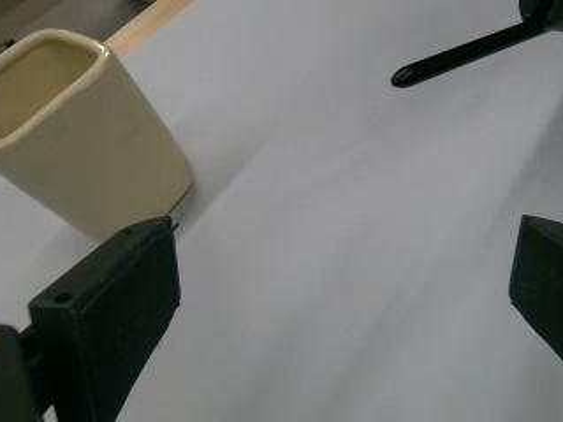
depth reading for the surface at (x=359, y=292) (mm) = 209
the surface at (x=359, y=164) depth estimate (mm) = 255
distance from camera to the surface at (x=51, y=104) (mm) = 184
the surface at (x=458, y=262) camera range (mm) = 204
the surface at (x=21, y=23) distance to camera (mm) = 1215
depth to the surface at (x=525, y=194) (mm) = 214
the surface at (x=446, y=357) camera depth (mm) = 181
